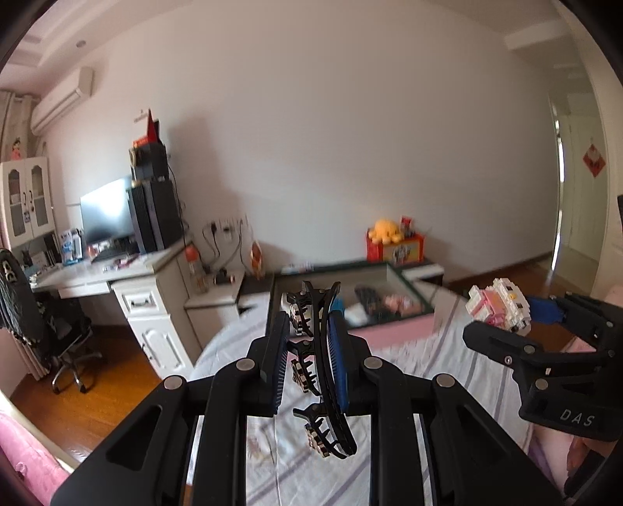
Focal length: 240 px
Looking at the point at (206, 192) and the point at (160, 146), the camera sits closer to the point at (160, 146).
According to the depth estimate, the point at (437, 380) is 0.063 m from the camera.
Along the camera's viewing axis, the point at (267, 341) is 0.092 m out.
